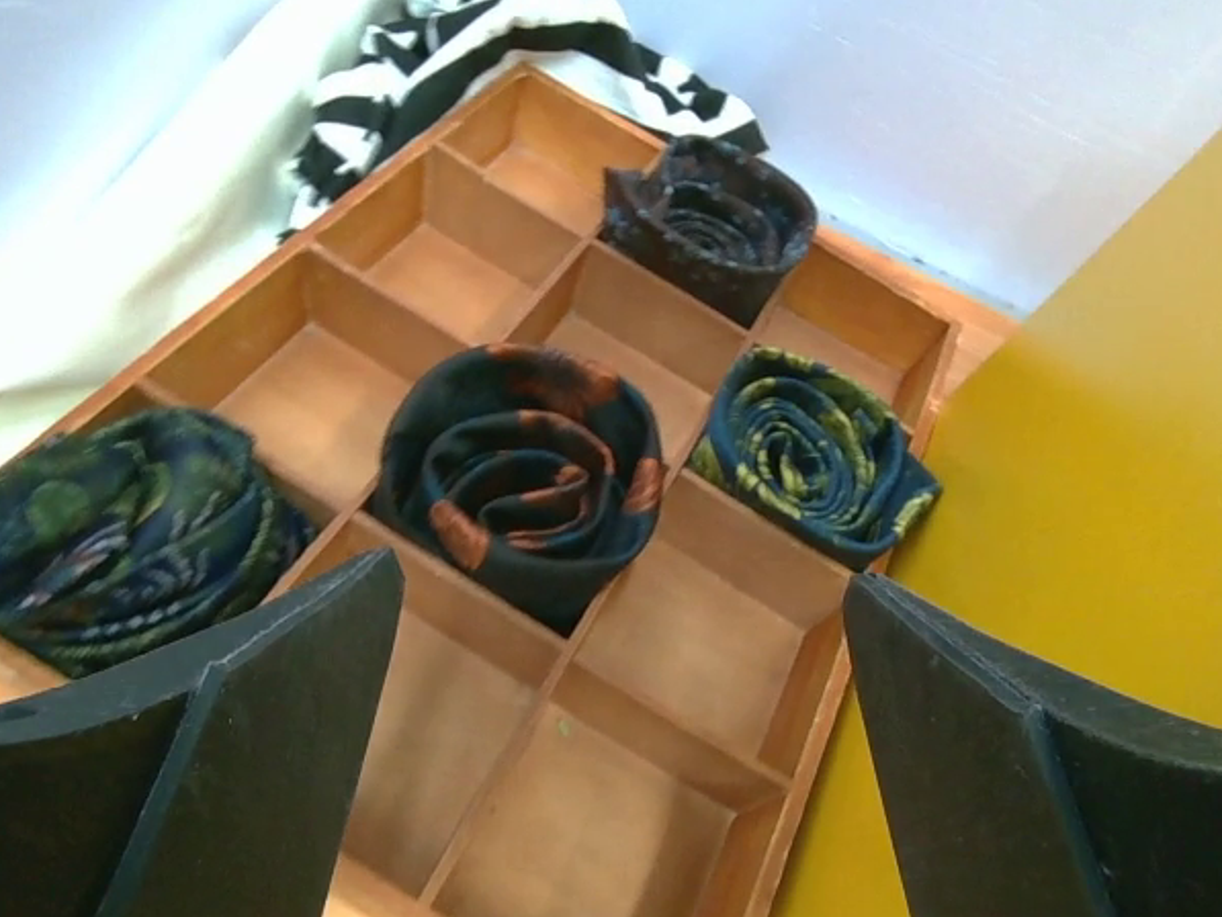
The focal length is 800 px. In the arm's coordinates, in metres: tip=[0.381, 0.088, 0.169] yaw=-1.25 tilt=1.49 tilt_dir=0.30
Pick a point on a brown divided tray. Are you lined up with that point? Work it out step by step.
Brown divided tray: pixel (582, 801)
Spot straight below the gripper: (516, 757)
Error right in the picture: about 0.028 m
Error up in the picture: about -0.003 m
Picture right, in the arm's axes = (cos(yaw), sin(yaw)) = (cos(-1.25), sin(-1.25)) = (0.315, -0.949)
Picture up, in the arm's axes = (-sin(yaw), cos(yaw)) = (0.949, 0.315)
Move = error right * picture right + error up * picture up = 0.028 * (0.315, -0.949) + (-0.003) * (0.949, 0.315) = (0.006, -0.028) m
New position = tip + move = (0.381, 0.088) + (0.006, -0.028) = (0.387, 0.060) m
Length of the move = sqrt(0.006^2 + (-0.028)^2) = 0.029 m
Lined up (within 0.02 m)? 0.029 >= 0.02, so no
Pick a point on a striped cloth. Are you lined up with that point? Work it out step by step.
Striped cloth: pixel (422, 64)
Spot straight below the gripper: (516, 757)
Error right in the picture: about -0.082 m
Error up in the picture: about 0.298 m
Picture right, in the arm's axes = (cos(yaw), sin(yaw)) = (cos(-1.25), sin(-1.25)) = (0.315, -0.949)
Picture up, in the arm's axes = (-sin(yaw), cos(yaw)) = (0.949, 0.315)
Move = error right * picture right + error up * picture up = -0.082 * (0.315, -0.949) + 0.298 * (0.949, 0.315) = (0.257, 0.172) m
New position = tip + move = (0.381, 0.088) + (0.257, 0.172) = (0.638, 0.260) m
Length of the move = sqrt(0.257^2 + 0.172^2) = 0.309 m
Lined up (within 0.02 m)? 0.309 >= 0.02, so no
